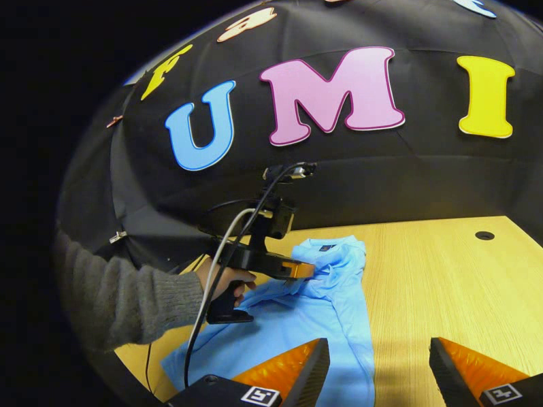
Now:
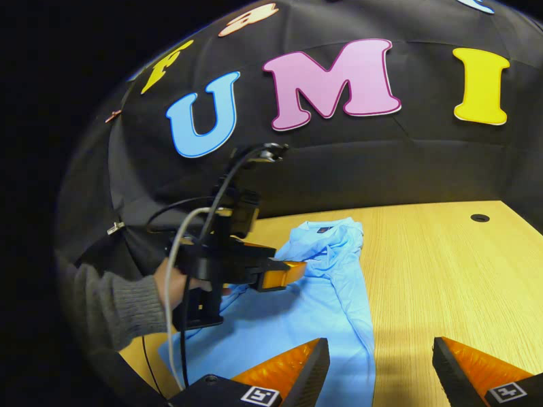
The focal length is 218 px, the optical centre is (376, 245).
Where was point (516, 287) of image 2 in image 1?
[520, 310]
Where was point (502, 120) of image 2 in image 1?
[508, 133]
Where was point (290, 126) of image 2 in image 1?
[289, 141]
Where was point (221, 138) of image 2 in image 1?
[220, 152]
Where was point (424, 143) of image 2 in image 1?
[428, 158]
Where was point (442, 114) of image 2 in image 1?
[447, 128]
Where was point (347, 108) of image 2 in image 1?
[348, 122]
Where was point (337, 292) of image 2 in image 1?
[338, 315]
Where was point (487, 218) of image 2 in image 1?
[492, 236]
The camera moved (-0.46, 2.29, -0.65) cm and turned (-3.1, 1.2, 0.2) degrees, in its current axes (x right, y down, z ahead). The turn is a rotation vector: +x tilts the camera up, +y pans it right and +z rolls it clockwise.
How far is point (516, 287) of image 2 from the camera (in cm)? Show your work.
Same point in image 1: (520, 310)
Lens distortion: too large to triangulate
Depth by eye ~ 29.7 cm
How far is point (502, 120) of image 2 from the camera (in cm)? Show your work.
Same point in image 1: (508, 133)
Lens distortion: too large to triangulate
Depth by eye ~ 45.1 cm
